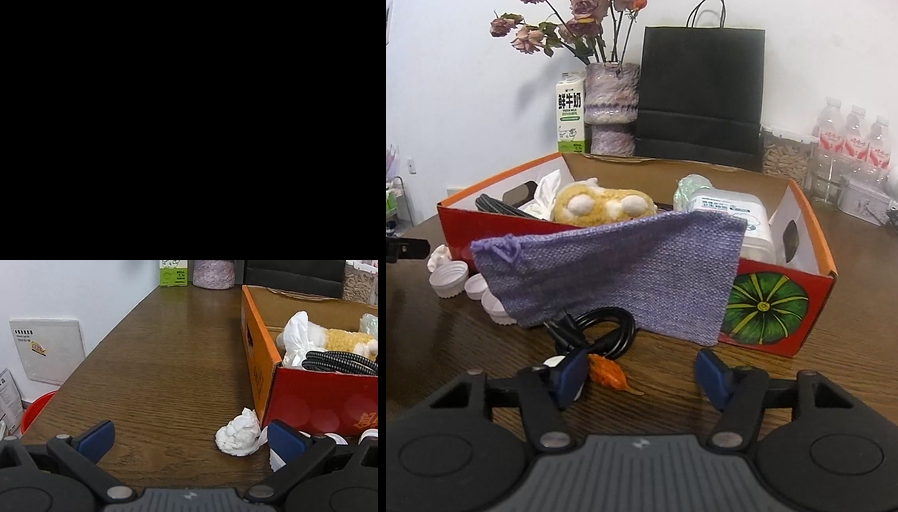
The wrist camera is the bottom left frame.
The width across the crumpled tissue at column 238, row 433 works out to 4 cm.
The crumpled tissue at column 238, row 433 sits 17 cm from the camera.
